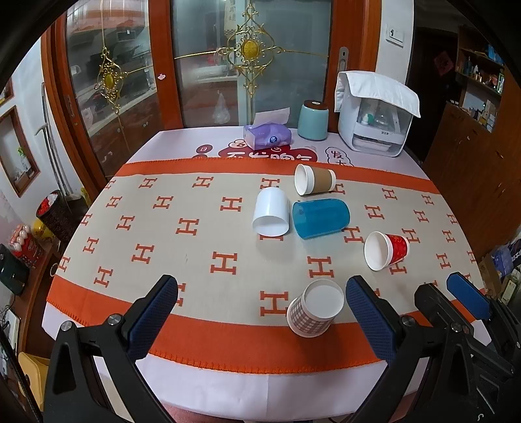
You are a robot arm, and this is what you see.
Operator: If someone said the white cup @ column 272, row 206 is farther from the camera than the purple tissue pack, would they be right or wrong?
A. right
B. wrong
Robot: B.
Operator: If the photo is trimmed a little at a time from the top, which of the white cup or the purple tissue pack gets cut off first?
A. the white cup
B. the purple tissue pack
Robot: B.
